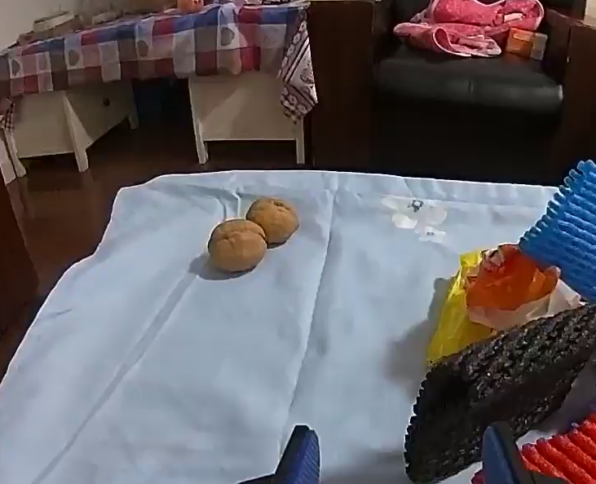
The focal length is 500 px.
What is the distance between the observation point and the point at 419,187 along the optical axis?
394 millimetres

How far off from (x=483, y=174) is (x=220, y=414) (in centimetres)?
135.5

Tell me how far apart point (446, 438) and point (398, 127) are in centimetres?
134.3

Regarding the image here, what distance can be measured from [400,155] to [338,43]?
385 mm

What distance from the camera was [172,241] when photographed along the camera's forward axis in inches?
14.47

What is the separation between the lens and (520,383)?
0.15 metres

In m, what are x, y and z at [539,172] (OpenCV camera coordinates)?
(0.706, -0.226, 1.368)

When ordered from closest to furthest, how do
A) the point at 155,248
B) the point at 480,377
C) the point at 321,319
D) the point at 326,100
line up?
1. the point at 480,377
2. the point at 321,319
3. the point at 155,248
4. the point at 326,100

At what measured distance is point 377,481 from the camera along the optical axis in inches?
7.81

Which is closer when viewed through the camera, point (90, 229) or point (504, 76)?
point (504, 76)

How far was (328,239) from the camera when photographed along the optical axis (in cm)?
35.9

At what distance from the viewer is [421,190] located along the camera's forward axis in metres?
0.39

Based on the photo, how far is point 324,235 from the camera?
364 millimetres

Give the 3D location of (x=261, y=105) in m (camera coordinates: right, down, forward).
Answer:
(-0.128, -0.437, 1.575)

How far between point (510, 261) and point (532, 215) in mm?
164

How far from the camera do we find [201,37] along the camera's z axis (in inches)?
56.96

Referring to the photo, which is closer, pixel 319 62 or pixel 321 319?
pixel 321 319

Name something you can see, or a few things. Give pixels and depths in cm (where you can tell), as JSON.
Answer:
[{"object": "light blue tablecloth", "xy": [147, 380], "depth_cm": 26.0}, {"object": "black foam net", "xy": [506, 380]}]
